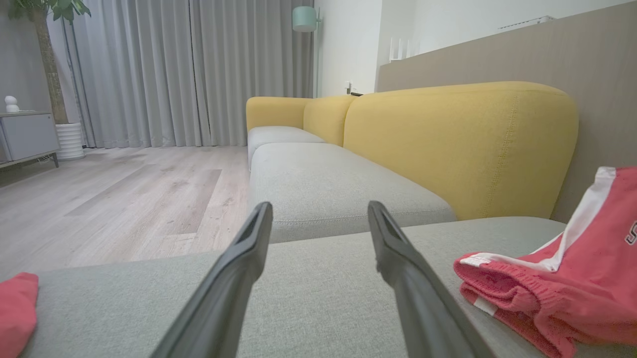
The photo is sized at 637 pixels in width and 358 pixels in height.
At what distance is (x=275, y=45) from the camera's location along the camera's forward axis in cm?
323.6

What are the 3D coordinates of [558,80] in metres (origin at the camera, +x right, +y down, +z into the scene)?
(0.757, -0.347, 0.726)

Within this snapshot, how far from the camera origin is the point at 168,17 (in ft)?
9.21

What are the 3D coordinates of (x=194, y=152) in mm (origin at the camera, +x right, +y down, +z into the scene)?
(-1480, -446, 2888)

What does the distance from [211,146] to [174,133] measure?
48.4 centimetres

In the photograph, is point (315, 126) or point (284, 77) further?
point (284, 77)

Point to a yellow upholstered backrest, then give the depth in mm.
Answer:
(447,138), 775 mm

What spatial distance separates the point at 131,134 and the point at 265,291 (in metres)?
3.72

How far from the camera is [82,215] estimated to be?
124.2cm

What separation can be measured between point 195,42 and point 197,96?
25.42 inches

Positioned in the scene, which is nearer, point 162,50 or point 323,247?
point 323,247

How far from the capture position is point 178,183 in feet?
5.87

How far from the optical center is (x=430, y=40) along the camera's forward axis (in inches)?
62.50

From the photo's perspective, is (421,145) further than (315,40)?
No

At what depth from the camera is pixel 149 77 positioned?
2.93 m

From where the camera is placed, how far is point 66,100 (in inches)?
102.52

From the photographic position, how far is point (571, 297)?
18.2 cm

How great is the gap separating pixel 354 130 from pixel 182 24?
2.86m
